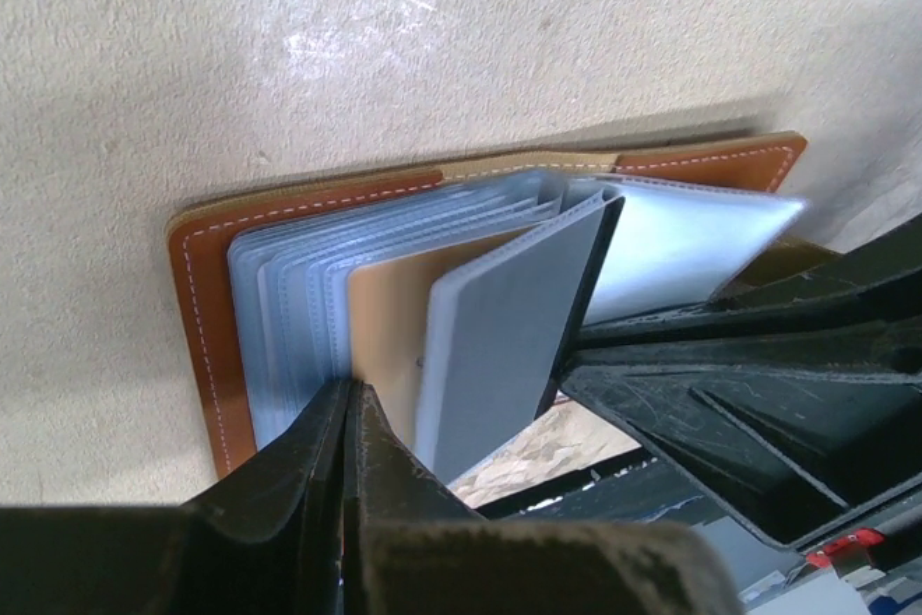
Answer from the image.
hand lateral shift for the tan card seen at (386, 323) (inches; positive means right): +0.4
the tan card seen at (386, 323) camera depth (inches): 5.4
